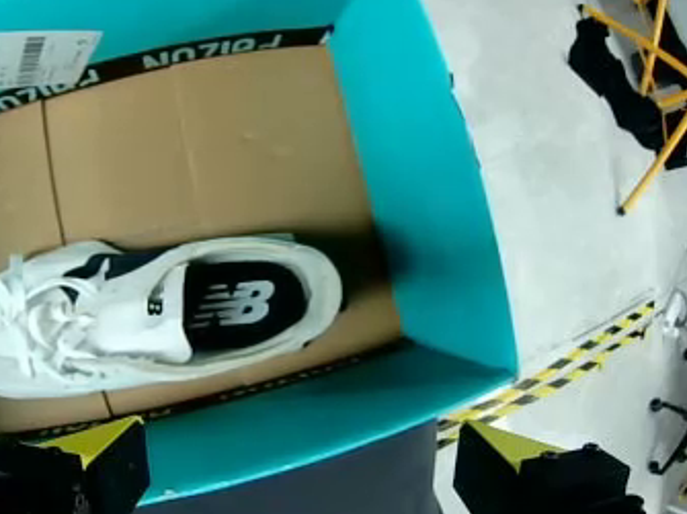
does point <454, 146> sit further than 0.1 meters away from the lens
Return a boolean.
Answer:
True
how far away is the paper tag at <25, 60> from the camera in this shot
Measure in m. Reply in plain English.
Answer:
The z-distance from the camera to the paper tag at <25, 60> is 0.220 meters.
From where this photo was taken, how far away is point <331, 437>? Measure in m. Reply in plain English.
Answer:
The camera depth at point <331, 437> is 0.208 meters.
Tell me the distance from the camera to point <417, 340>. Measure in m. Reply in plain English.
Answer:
Seen from the camera, point <417, 340> lies at a depth of 0.345 meters.
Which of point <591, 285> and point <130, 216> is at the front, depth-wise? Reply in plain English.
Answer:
In the comparison between point <591, 285> and point <130, 216>, the closer to the camera is point <130, 216>.
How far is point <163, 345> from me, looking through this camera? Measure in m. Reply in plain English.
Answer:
Point <163, 345> sits 0.217 meters from the camera.
